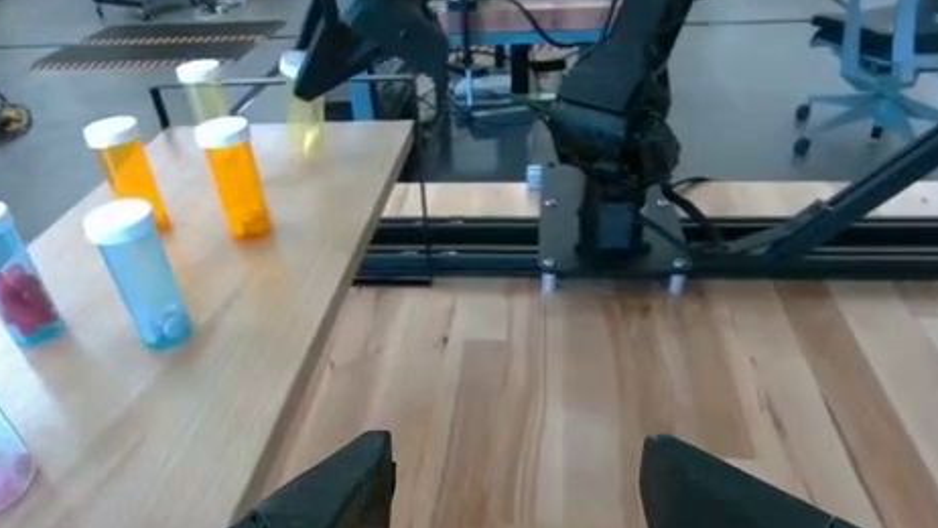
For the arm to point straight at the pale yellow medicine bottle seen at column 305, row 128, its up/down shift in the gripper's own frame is 4 centimeters up.
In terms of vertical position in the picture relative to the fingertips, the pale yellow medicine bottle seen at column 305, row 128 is further up.
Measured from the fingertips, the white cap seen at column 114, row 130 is 33 centimeters away.
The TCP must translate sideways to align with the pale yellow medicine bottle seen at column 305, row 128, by 13 centimeters left.
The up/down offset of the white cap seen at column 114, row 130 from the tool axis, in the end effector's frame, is 5 centimeters up.
